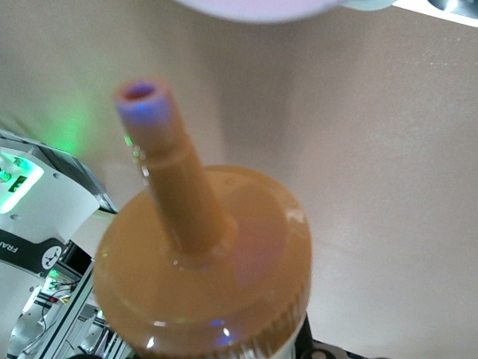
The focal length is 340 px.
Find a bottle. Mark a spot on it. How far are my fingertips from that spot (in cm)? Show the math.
Where the fingertips would meet: pixel (247, 327), depth ≈ 16.4 cm
Bottle: pixel (202, 269), depth ≈ 8.2 cm
Ahead = object depth - fingertip depth = 8.2 - 16.4 = -8.2 cm
Right of the fingertips ≈ -0.6 cm
Down from the fingertips ≈ -4.4 cm
Straight-line distance = √(ahead² + right² + down²) = √((-8.2)² + (-0.6)² + (-4.4)²) = 9.3 cm
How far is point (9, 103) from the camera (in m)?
0.40
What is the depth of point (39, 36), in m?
0.28
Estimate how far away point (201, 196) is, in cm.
7.8
